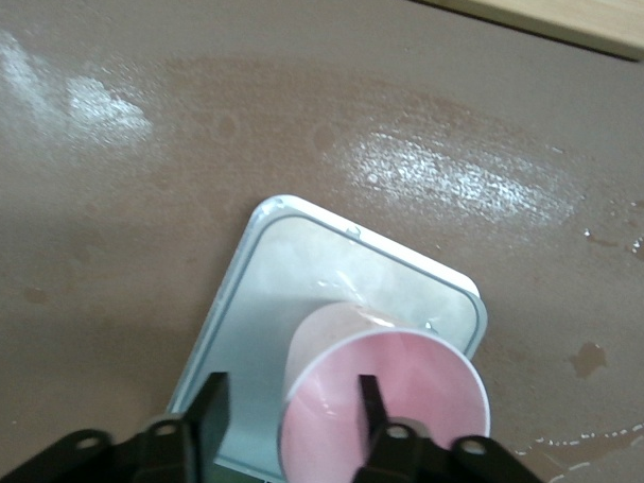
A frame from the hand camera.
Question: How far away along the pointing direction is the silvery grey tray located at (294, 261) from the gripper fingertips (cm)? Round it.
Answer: 5 cm in the pointing direction.

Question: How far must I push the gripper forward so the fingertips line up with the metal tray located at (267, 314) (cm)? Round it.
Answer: About 5 cm along the axis.

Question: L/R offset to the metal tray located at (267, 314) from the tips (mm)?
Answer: It's 16 mm left.

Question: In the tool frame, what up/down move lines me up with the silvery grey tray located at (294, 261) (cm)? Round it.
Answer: The gripper should go 5 cm up.

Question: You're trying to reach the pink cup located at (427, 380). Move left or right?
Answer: The answer is right.

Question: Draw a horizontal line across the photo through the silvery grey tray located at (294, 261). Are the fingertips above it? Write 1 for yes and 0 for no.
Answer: 0.

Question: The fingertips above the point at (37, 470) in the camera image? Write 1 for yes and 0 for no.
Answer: 1.

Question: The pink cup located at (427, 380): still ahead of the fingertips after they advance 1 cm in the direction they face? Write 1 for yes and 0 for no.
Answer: 1

